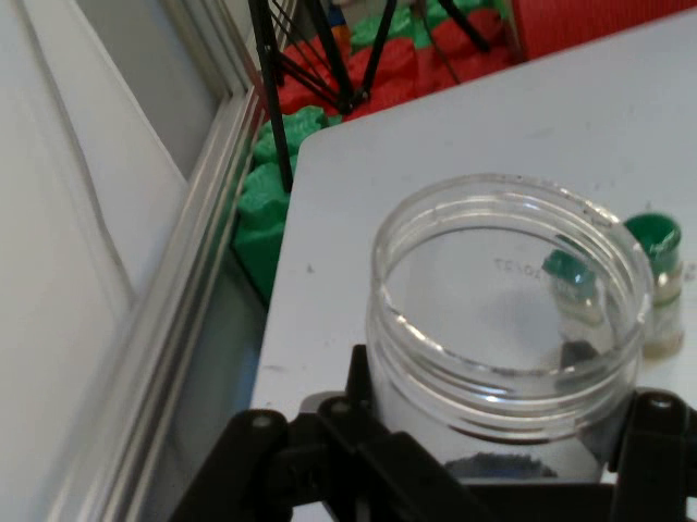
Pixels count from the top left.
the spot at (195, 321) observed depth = 75.8 cm
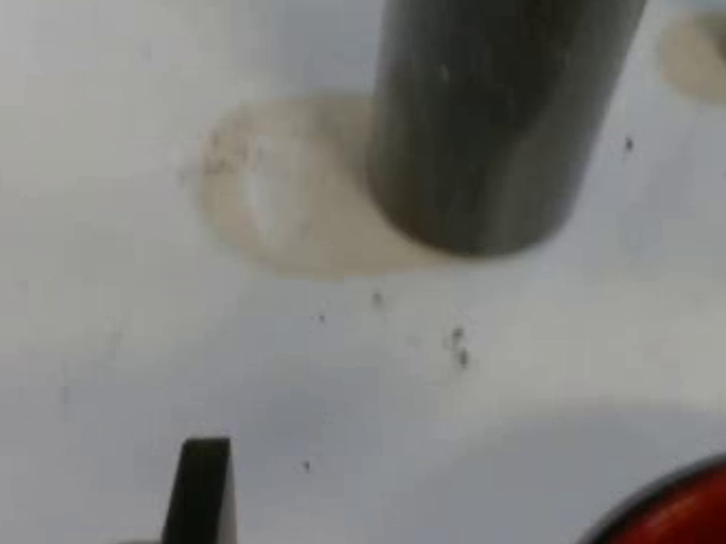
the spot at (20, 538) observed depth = 33.8 cm
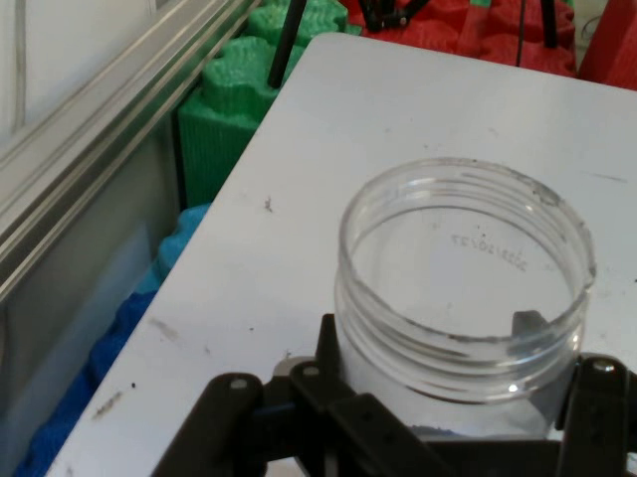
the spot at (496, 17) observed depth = 85.5 cm
